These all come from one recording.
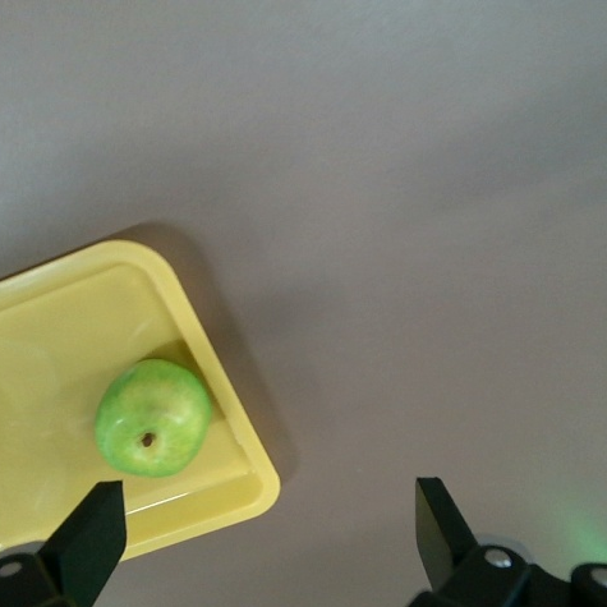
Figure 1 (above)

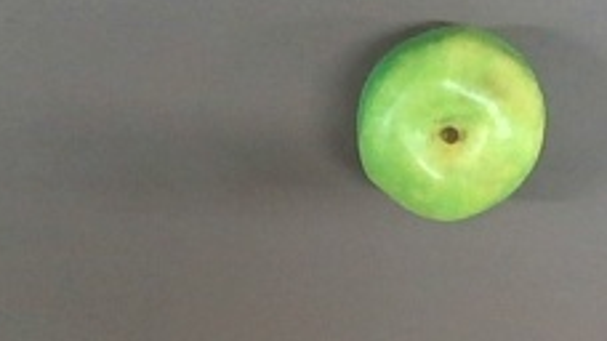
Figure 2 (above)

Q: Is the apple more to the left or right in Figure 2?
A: right
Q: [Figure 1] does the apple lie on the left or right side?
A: left
